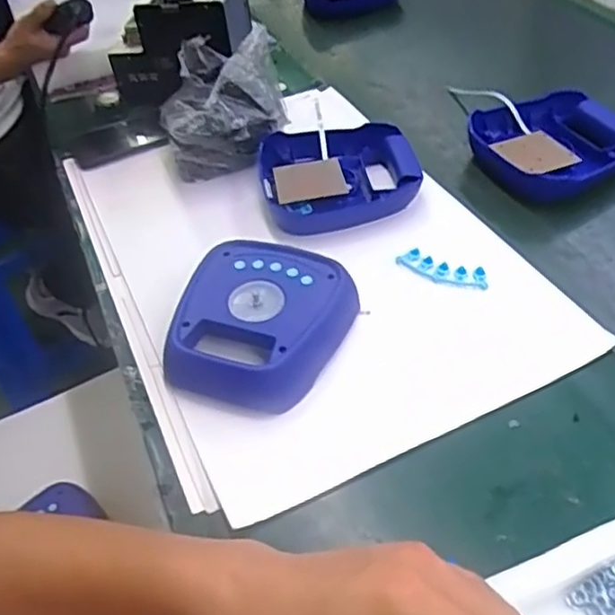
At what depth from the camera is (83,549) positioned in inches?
15.51

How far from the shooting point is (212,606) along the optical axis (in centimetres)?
33.2

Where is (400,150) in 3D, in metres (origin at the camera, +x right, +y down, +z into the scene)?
(0.113, -0.190, 0.791)

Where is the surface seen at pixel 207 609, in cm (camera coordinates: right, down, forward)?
(-5.0, 15.1, 33.2)

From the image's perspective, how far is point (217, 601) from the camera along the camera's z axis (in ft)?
1.085

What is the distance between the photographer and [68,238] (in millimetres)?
1331

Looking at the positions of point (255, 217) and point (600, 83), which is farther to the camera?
point (600, 83)

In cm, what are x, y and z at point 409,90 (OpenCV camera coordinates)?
(19.5, -41.4, 124.7)

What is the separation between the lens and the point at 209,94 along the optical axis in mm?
767

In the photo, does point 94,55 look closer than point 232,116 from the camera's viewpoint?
No

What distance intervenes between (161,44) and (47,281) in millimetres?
726

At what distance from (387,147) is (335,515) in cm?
45.7

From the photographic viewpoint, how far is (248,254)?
25.65 inches

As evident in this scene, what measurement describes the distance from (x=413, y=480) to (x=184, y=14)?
25.91 inches

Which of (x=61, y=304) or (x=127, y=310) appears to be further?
(x=61, y=304)

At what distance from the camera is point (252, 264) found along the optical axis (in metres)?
0.643

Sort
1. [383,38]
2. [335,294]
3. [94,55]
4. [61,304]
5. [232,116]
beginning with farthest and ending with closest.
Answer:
[61,304], [383,38], [94,55], [232,116], [335,294]

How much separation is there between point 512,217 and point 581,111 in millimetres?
164

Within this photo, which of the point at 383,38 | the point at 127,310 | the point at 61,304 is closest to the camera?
the point at 127,310

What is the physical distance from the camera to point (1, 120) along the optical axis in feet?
3.717

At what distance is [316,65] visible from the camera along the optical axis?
3.699 ft

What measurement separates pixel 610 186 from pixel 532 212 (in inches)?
4.23

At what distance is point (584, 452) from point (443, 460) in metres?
0.110
